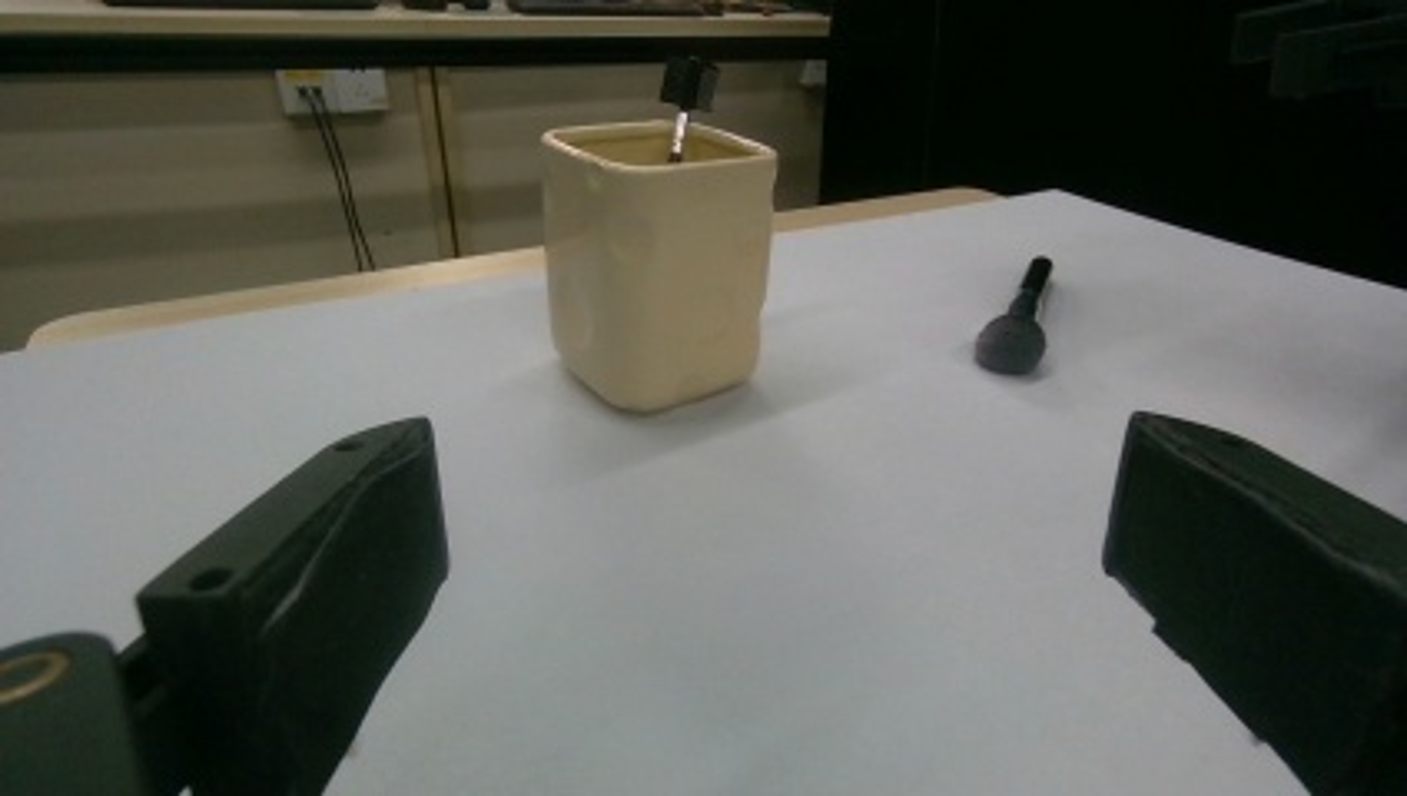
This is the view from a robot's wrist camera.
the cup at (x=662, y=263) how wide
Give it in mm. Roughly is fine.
93
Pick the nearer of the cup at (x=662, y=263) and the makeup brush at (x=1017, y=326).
cup
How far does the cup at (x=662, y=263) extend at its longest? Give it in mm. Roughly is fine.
136
